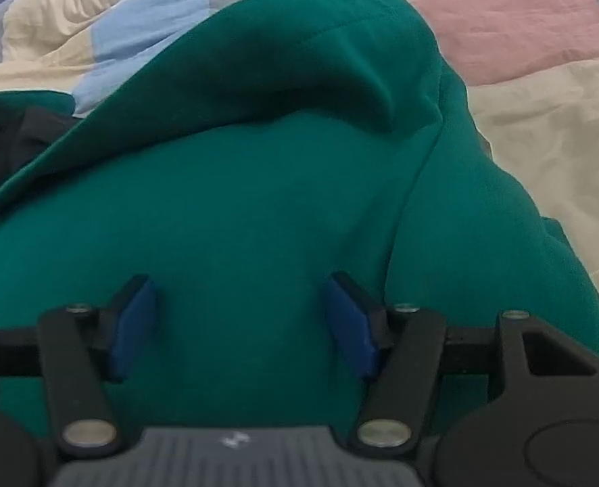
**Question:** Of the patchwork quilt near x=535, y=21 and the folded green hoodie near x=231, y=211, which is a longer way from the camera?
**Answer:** patchwork quilt

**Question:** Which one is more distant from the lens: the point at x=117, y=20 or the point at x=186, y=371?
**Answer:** point at x=117, y=20

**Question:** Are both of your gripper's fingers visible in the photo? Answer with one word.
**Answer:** Yes

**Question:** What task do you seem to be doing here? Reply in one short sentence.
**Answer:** I seem to be handling or folding a piece of clothing.

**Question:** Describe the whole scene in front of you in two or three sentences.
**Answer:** A green garment lies spread over bedding with pink, cream and light blue patches, and a bit of dark fabric shows at the left edge. My black gripper, with blue pads on its two fingers, is open above the garment at the bottom of the view.

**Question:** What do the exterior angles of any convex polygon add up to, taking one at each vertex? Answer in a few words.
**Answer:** 360 degrees

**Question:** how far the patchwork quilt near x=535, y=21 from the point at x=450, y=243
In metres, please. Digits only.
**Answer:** 0.33

